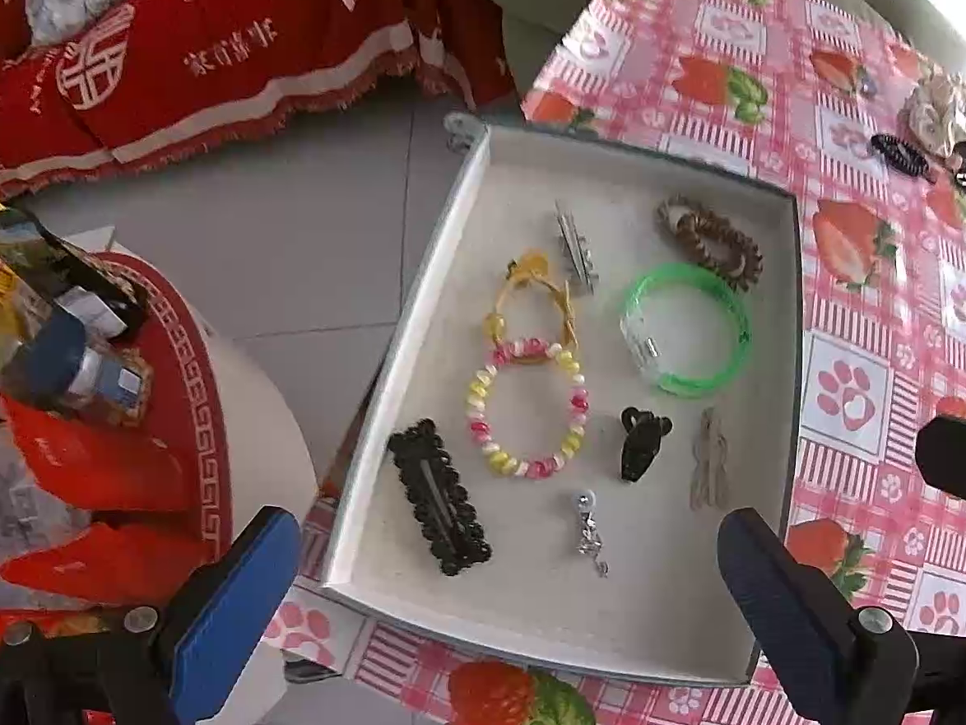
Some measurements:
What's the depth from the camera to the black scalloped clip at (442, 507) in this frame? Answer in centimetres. 24.5 centimeters.
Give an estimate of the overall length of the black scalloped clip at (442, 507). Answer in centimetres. Approximately 7.7 centimeters.
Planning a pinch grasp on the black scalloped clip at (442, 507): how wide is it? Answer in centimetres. 2.8 centimeters wide.
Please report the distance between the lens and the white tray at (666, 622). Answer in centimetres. About 22.7 centimeters.
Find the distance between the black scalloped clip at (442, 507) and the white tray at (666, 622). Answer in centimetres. 13.0 centimeters or so.
